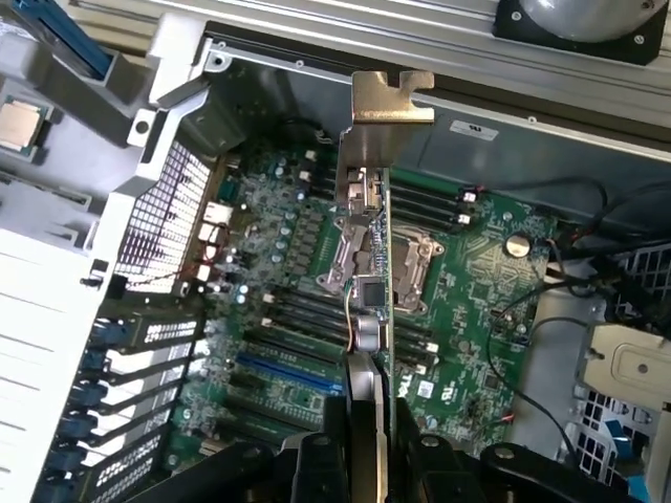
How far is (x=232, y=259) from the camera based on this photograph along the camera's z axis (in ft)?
1.237

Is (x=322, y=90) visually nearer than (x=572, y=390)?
Yes

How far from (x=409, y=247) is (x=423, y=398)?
133mm

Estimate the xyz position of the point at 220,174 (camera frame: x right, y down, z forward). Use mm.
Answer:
(-104, -75, 377)

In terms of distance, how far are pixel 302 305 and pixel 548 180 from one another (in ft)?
0.744

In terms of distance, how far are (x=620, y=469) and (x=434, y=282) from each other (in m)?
0.183

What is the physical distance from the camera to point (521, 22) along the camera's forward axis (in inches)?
16.11

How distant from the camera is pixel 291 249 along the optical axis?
38.3 cm

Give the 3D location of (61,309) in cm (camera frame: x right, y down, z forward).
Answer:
(-28.0, 5.5, 41.8)

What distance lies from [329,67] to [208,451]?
320 millimetres

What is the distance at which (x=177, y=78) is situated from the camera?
25.0 centimetres

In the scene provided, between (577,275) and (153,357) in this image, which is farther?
(577,275)

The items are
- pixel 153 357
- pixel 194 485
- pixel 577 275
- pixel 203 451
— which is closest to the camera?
pixel 194 485

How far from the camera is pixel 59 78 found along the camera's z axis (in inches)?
12.29

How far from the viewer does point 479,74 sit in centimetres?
41.6

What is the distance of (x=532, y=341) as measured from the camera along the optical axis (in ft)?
1.202

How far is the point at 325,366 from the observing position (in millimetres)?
366

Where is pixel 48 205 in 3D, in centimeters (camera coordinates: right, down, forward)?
(-29.3, -5.2, 41.8)

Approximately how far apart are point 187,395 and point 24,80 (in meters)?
0.280

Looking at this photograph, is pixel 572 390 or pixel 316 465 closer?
pixel 316 465

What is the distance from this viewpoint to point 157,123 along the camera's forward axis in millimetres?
262

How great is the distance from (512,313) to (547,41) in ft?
0.908

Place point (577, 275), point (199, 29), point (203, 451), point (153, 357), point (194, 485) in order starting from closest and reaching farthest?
1. point (194, 485)
2. point (199, 29)
3. point (153, 357)
4. point (203, 451)
5. point (577, 275)
